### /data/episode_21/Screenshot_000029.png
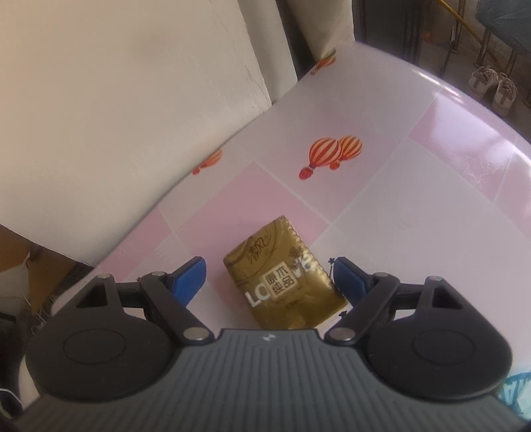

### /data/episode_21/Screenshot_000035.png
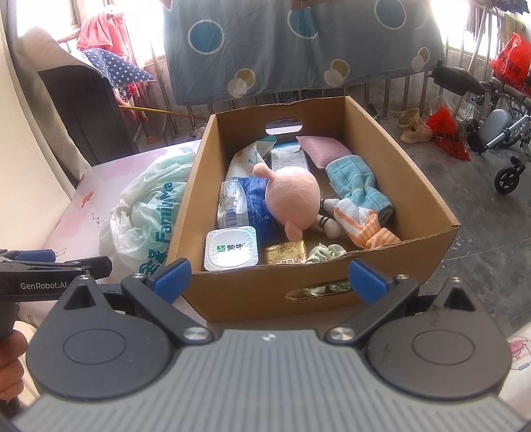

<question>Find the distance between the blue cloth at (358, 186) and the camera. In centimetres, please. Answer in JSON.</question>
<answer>{"answer_cm": 37.3}</answer>
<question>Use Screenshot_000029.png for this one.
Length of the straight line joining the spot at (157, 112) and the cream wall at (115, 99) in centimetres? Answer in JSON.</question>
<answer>{"answer_cm": 4.1}</answer>
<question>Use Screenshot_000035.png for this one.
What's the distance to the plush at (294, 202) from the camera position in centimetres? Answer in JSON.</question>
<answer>{"answer_cm": 32.8}</answer>
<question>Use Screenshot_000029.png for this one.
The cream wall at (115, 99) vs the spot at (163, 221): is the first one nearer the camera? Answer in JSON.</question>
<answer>{"answer": true}</answer>
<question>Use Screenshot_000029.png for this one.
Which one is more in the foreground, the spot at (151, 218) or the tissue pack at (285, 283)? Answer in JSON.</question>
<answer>{"answer": "tissue pack at (285, 283)"}</answer>
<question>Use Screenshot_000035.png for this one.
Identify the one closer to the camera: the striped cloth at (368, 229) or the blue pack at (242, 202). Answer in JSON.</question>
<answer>{"answer": "striped cloth"}</answer>
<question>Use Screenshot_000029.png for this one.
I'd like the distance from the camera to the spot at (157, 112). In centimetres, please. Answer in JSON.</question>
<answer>{"answer_cm": 18.6}</answer>
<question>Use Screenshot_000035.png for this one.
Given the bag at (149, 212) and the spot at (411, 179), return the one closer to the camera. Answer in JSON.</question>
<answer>{"answer": "spot at (411, 179)"}</answer>
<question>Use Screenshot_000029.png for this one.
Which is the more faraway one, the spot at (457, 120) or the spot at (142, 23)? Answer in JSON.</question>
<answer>{"answer": "spot at (457, 120)"}</answer>
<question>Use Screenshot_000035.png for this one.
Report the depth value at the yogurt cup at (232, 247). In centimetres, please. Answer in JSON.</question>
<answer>{"answer_cm": 29.0}</answer>
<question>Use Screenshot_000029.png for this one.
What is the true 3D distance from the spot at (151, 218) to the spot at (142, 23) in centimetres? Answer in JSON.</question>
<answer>{"answer_cm": 18.1}</answer>
